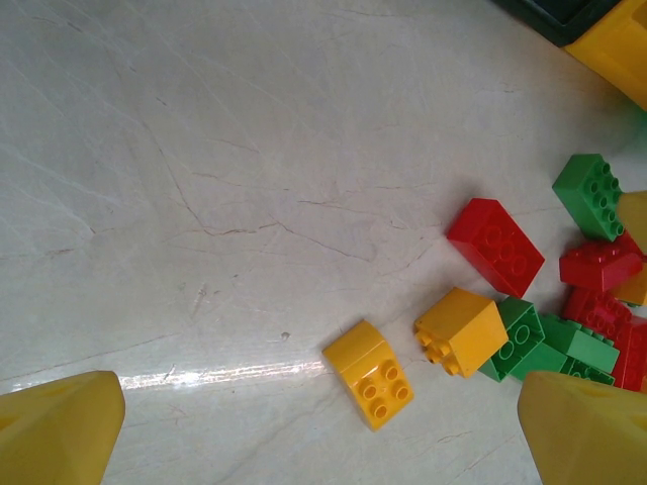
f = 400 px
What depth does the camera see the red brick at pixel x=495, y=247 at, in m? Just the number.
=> 0.238
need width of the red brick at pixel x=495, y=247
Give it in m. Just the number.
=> 0.036
